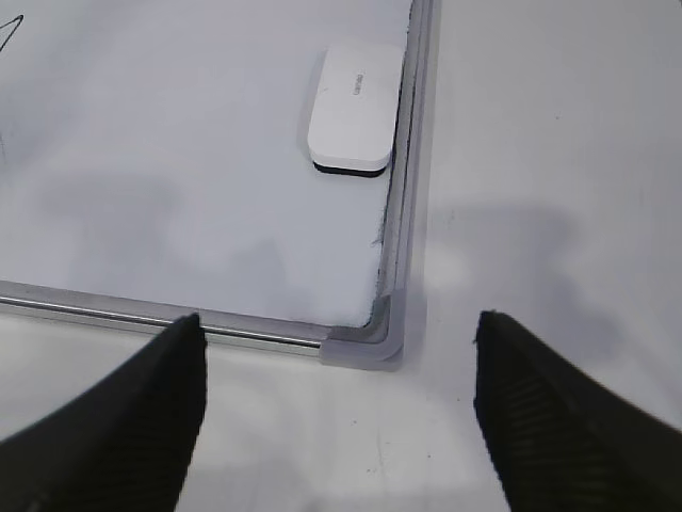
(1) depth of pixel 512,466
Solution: 0.099 m
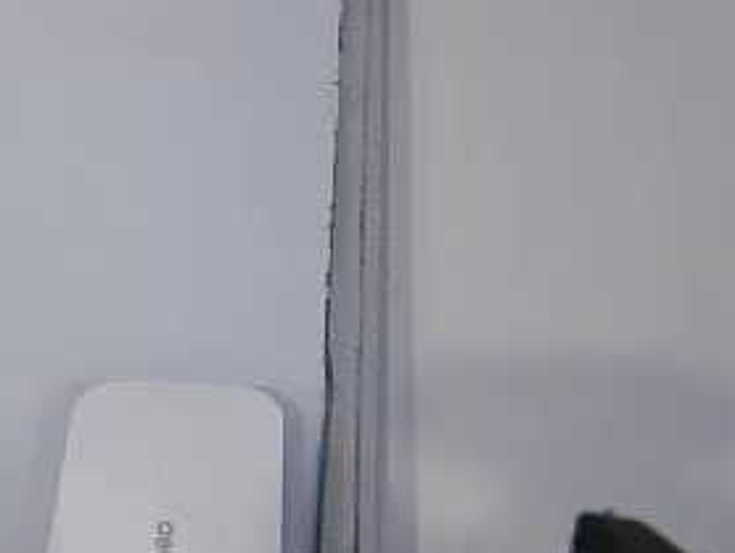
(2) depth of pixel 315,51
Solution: 0.539 m
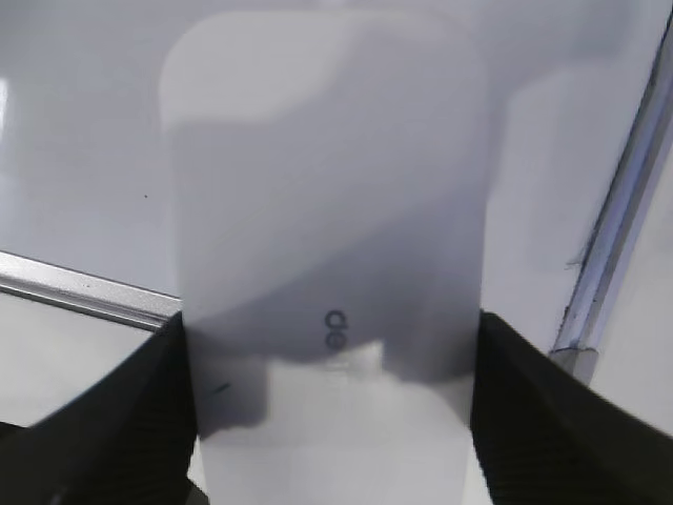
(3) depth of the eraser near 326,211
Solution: 0.098 m
